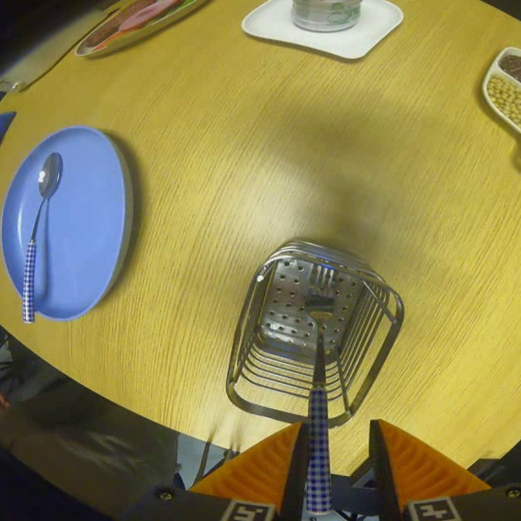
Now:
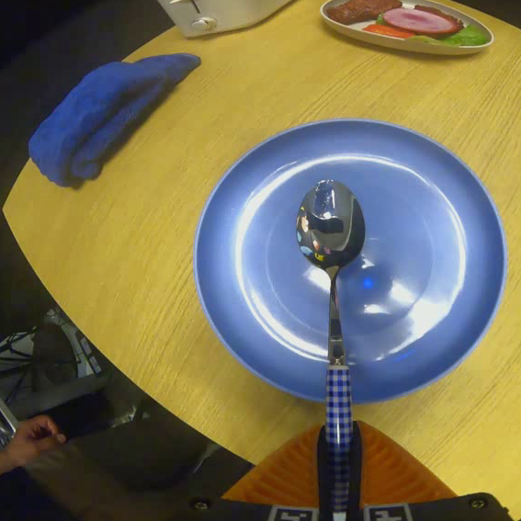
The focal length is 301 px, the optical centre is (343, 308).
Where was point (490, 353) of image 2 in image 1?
[164, 262]
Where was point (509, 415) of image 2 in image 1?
[211, 319]
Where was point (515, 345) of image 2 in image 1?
[185, 251]
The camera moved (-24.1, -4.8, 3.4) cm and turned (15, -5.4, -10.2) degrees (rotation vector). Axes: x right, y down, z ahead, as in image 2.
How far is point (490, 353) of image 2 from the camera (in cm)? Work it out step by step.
Same point in image 1: (164, 262)
Lens distortion: too large to triangulate
Depth ≈ 21.3 cm
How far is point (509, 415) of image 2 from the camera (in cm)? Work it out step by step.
Same point in image 1: (211, 319)
Lens distortion: too large to triangulate
Depth ≈ 21.5 cm
